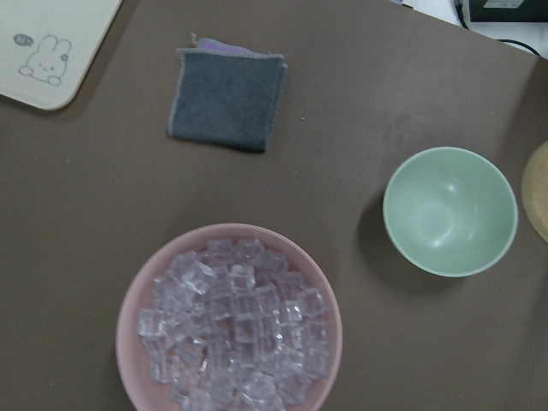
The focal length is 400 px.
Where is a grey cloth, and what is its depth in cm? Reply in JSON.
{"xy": [227, 94], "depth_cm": 48.1}
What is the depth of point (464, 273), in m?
0.391
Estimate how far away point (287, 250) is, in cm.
37.4
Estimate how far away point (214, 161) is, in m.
0.476
